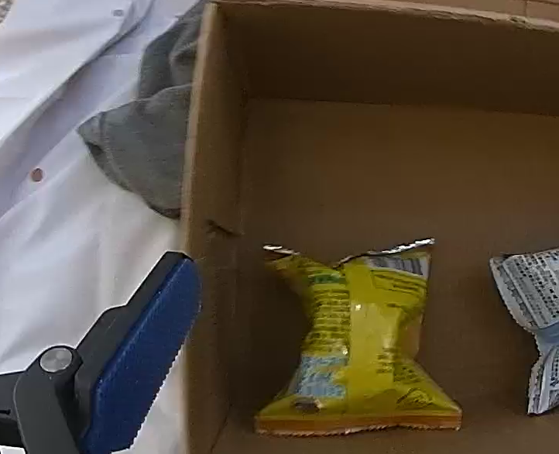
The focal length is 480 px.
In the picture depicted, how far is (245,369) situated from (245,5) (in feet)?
0.59

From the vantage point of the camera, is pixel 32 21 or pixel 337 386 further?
pixel 32 21

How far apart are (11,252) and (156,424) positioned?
0.15 meters

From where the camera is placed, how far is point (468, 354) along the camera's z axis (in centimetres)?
24.3

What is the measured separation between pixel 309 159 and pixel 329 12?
4.04 inches

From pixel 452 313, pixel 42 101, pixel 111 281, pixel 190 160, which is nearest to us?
pixel 190 160

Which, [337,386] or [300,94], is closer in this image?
[337,386]

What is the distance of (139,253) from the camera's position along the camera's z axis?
0.949 ft

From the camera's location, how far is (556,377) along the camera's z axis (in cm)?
20.6

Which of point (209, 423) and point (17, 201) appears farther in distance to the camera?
point (17, 201)

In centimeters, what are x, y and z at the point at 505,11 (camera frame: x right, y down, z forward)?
(17.4, -16.5, 31.2)

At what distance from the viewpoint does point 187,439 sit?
152mm

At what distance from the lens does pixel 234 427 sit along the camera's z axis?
20.9cm

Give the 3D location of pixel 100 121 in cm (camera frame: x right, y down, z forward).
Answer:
(-11.9, -6.2, 29.1)

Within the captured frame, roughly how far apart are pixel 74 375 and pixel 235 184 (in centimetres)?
17.7

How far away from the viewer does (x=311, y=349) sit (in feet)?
0.66

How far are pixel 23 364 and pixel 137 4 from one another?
319 millimetres

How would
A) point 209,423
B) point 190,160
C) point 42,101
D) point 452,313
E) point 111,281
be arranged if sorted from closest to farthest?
point 190,160
point 209,423
point 452,313
point 111,281
point 42,101

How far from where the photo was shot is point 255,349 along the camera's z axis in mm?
252

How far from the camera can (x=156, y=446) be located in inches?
9.18

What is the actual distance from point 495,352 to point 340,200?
123mm

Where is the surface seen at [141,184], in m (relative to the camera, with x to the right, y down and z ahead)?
(-0.084, -0.023, 0.279)

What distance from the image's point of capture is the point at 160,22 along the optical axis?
1.308ft
